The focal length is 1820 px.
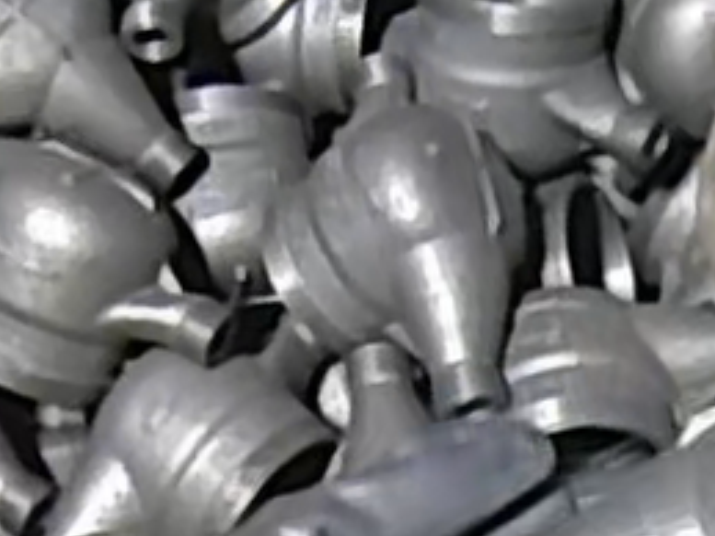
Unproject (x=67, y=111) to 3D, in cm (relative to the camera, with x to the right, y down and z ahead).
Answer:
(-11.3, -6.1, 70.2)

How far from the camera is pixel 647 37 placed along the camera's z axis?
29.38 inches

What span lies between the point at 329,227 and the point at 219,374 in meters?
0.070

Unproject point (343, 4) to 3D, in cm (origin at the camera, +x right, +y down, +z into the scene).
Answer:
(-0.6, -11.0, 75.6)

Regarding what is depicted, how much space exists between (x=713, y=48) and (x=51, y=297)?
279mm

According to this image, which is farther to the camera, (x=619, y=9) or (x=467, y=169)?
(x=619, y=9)

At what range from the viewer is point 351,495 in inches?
13.52

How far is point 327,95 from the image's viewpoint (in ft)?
2.539

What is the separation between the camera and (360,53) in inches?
29.84

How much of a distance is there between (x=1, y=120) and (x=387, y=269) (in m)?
0.165

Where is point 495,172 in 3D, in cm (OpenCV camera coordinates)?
(5.2, -3.6, 69.3)

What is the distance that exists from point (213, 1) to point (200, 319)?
0.140 metres

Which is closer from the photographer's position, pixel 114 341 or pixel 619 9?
pixel 114 341

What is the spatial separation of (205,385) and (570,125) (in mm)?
178

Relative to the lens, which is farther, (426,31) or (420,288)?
(426,31)

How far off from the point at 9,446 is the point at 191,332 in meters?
0.096

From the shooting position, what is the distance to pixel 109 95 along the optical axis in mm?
710

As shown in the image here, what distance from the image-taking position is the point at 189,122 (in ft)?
2.490

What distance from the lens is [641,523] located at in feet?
1.118

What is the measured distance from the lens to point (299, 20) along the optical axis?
2.506ft

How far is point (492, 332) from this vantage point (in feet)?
2.221
